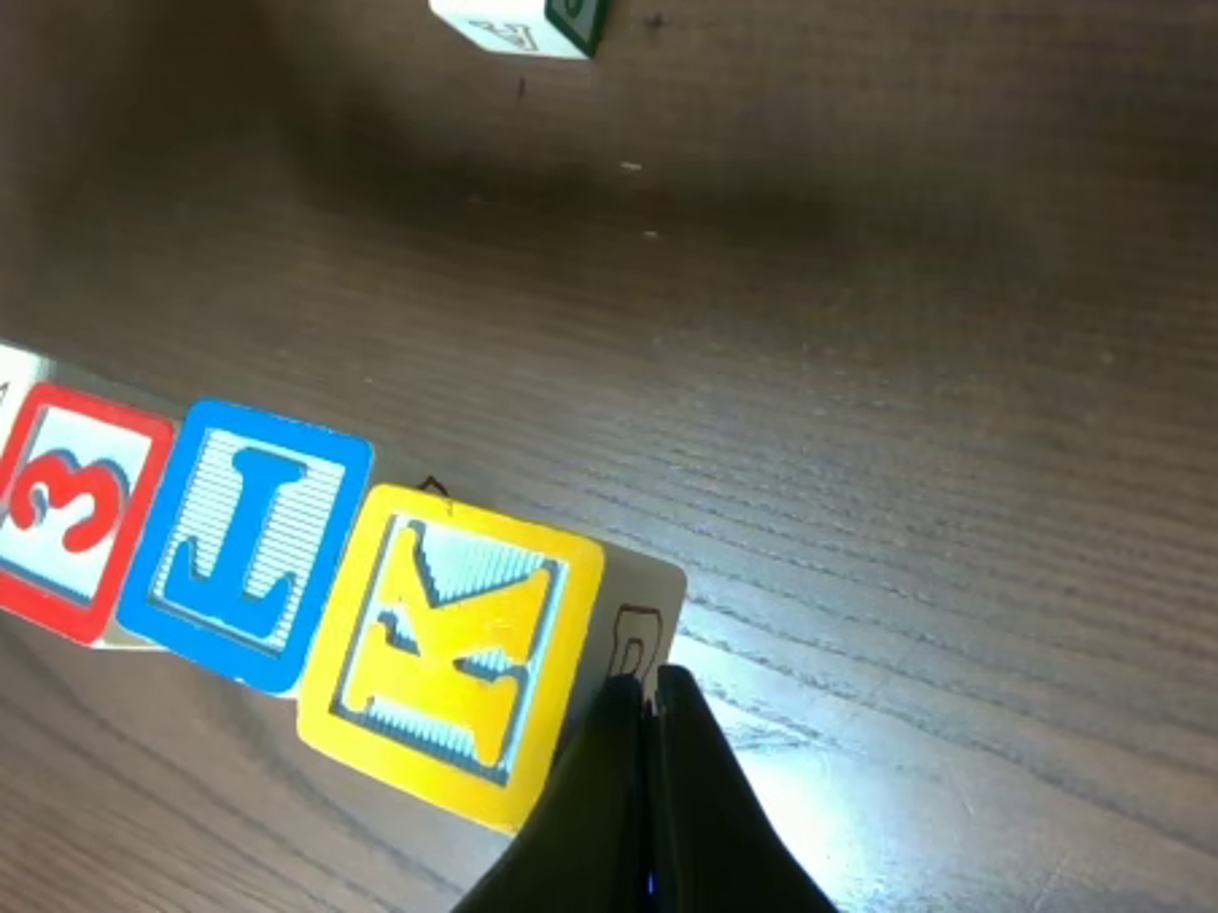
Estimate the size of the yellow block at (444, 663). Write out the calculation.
Actual size ≈ 2.9 cm
Edges: (405, 791), (492, 513)
Apparent size = √((492 − 405)² + (791 − 513)²) = 291 px
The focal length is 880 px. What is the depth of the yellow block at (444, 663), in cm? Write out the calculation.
Distance from the camera = focal length × actual size ÷ apparent size = 880 × 2.9 ÷ 291 = 8.8 cm
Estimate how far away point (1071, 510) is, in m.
0.186
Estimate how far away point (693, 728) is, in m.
0.081
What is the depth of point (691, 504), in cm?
21.3
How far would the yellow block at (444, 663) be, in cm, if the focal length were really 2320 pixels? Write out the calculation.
Distance from the camera = focal length × actual size ÷ apparent size = 2320 × 2.9 ÷ 291 = 23.1 cm
